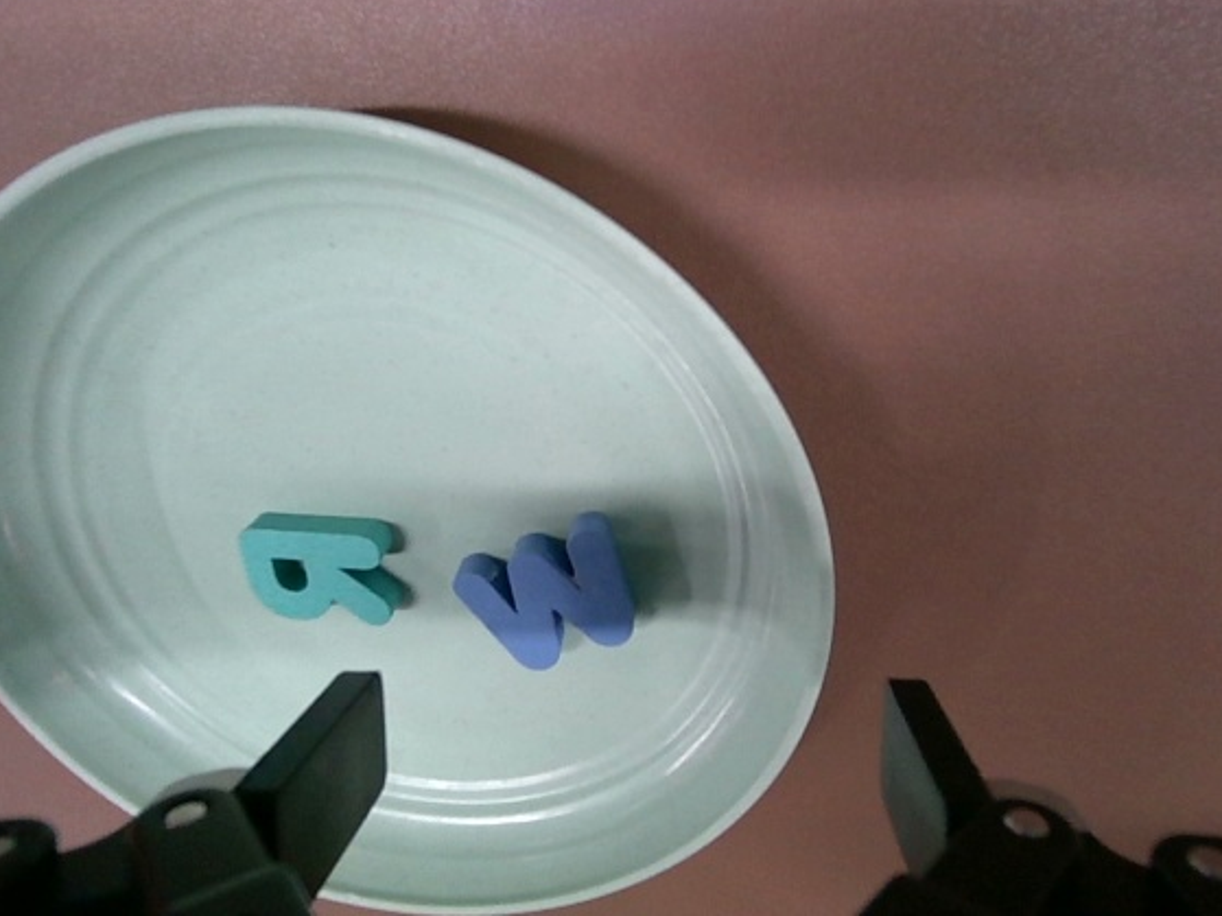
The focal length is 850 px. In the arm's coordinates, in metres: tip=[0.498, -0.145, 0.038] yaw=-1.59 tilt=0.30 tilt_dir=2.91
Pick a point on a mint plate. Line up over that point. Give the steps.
Mint plate: at (202, 304)
Spot straight below the gripper: (655, 598)
Offset right in the image: about -0.095 m
Offset up in the image: about 0.072 m
Image right, in the arm's axes = (cos(yaw), sin(yaw)) = (cos(-1.59), sin(-1.59)) = (-0.019, -1.000)
Image up, in the arm's axes = (-sin(yaw), cos(yaw)) = (1.000, -0.019)
Move = offset right * image right + offset up * image up = -0.095 * (-0.019, -1.000) + 0.072 * (1.000, -0.019) = (0.074, 0.094) m
New position = tip + move = (0.498, -0.145) + (0.074, 0.094) = (0.572, -0.051) m
Length of the move = sqrt(0.074^2 + 0.094^2) = 0.120 m
Already lined up (within 0.02 m)? 0.120 >= 0.02, so no
